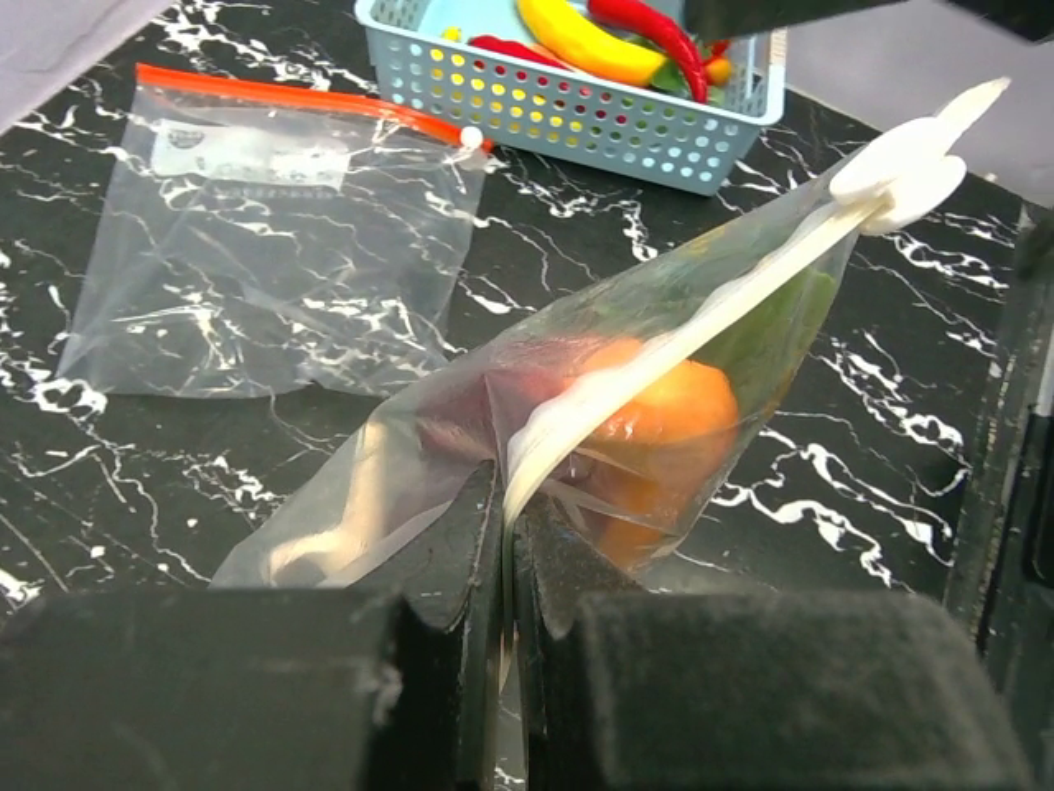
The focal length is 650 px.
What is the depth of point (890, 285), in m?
0.493
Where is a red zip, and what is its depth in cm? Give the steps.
Position in the image: (300, 94)
Edges: (136, 67), (460, 130)
Size in pixels = √((460 - 136)² + (130 - 67)²) = 330 px
Real size ≈ 24.1 cm
Distance = focal length · real size / size in pixels = 650 · 24.1 / 330 = 47.5 cm
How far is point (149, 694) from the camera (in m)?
0.030
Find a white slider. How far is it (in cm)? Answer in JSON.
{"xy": [898, 165], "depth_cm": 8.9}
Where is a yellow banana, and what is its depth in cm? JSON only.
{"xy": [577, 33], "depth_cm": 52.0}
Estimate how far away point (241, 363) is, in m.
0.398
